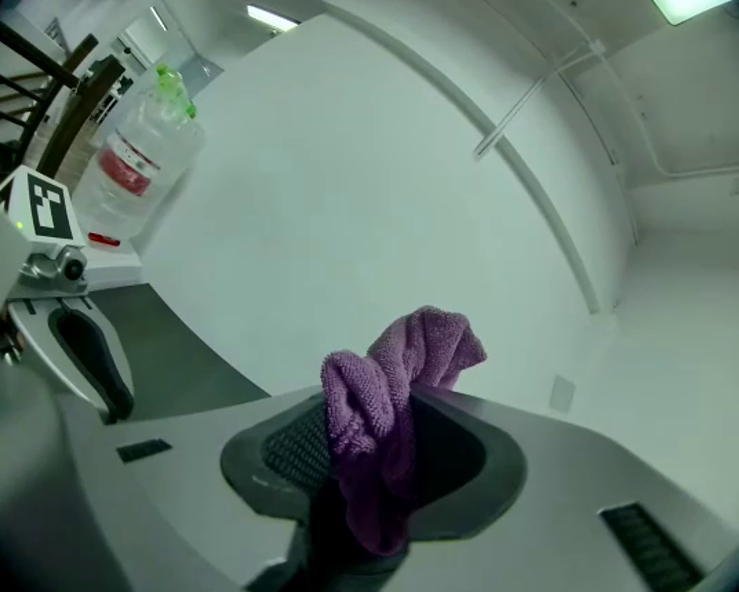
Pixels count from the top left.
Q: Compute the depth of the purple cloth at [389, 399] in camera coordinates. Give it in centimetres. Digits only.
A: 9.4
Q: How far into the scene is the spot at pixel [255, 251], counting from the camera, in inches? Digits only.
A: 23.9
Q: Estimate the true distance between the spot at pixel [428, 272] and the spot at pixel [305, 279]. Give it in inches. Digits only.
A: 16.5
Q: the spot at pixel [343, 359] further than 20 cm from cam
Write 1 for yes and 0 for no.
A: 0
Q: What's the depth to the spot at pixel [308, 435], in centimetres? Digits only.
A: 8.0
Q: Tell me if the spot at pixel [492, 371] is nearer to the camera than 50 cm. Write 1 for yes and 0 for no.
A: 0
